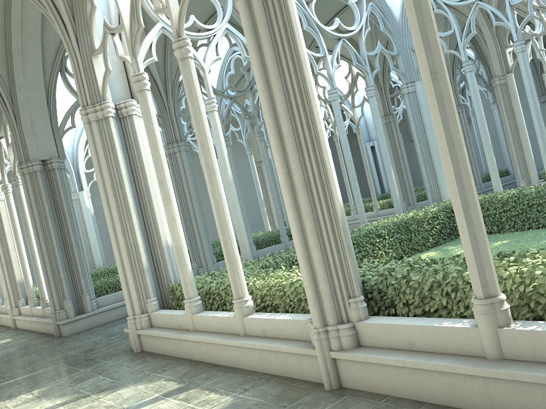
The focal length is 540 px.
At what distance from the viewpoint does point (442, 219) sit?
12454 millimetres

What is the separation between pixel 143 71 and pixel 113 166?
1823 mm

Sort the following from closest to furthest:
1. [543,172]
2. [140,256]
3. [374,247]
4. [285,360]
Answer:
[285,360], [140,256], [374,247], [543,172]

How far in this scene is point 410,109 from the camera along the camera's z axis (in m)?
14.0

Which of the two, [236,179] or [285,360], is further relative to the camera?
[236,179]

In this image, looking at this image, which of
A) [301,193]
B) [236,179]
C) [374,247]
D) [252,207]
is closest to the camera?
[301,193]

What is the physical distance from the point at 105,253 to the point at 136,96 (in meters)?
18.3

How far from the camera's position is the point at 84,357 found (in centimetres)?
941

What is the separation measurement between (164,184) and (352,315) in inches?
144

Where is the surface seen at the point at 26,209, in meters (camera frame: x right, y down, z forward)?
(-6.37, 0.13, 13.94)

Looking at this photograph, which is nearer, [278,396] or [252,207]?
[278,396]

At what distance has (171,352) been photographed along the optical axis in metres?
7.99

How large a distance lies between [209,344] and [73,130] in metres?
18.0

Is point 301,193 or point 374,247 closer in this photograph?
point 301,193

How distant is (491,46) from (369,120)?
15781 millimetres

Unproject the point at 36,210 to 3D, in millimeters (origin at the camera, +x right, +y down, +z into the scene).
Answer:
(-5436, 134, 12433)

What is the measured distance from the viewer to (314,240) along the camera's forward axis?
5146mm

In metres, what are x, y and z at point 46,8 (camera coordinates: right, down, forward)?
(-3.66, -3.18, 8.72)

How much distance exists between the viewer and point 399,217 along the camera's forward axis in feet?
40.8

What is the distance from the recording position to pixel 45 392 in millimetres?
7610

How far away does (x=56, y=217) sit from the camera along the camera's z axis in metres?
12.7

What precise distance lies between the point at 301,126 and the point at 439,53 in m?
1.54

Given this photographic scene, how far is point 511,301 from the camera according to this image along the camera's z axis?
14.5ft
